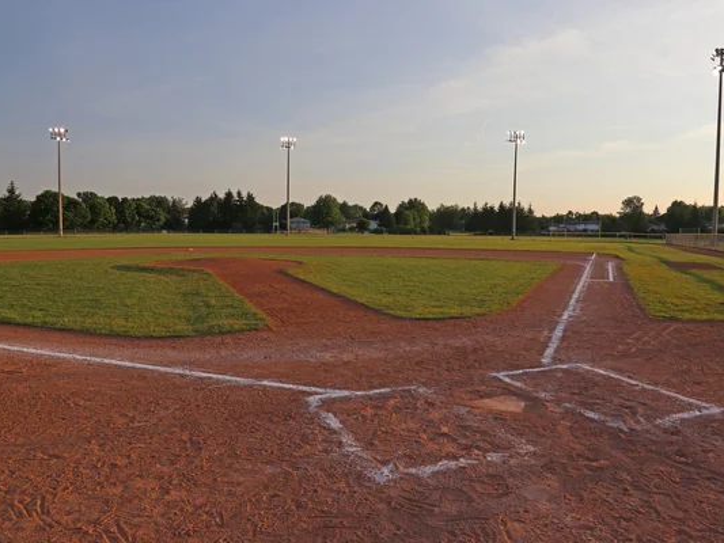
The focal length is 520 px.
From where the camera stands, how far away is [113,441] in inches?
169

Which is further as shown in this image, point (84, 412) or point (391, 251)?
point (391, 251)

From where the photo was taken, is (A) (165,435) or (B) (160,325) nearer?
(A) (165,435)

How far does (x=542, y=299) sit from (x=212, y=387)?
9.17 metres

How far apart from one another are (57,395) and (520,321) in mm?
7650

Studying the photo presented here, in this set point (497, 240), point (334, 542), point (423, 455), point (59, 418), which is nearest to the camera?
point (334, 542)

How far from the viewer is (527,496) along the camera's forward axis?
3.40m

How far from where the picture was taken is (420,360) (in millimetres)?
7090

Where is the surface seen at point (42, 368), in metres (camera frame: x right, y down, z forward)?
(-4.02, 1.23, 6.61)

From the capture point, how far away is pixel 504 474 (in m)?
3.70

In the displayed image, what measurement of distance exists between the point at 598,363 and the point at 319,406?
3947mm

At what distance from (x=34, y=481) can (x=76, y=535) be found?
2.93 feet

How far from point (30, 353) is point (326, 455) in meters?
5.51

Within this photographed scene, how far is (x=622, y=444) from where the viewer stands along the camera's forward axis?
4227 millimetres

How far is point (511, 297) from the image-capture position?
12523 millimetres

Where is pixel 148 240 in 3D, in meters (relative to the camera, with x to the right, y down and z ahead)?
(-20.32, -2.90, 49.79)

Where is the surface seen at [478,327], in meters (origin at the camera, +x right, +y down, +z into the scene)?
(2.11, 1.02, 9.29)

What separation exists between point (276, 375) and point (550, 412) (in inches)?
125

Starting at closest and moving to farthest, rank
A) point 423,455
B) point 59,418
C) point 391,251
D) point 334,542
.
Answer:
point 334,542, point 423,455, point 59,418, point 391,251

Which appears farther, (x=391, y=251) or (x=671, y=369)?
(x=391, y=251)

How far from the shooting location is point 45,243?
42.8m

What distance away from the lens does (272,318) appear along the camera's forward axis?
33.0 ft

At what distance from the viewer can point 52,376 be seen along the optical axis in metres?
6.24
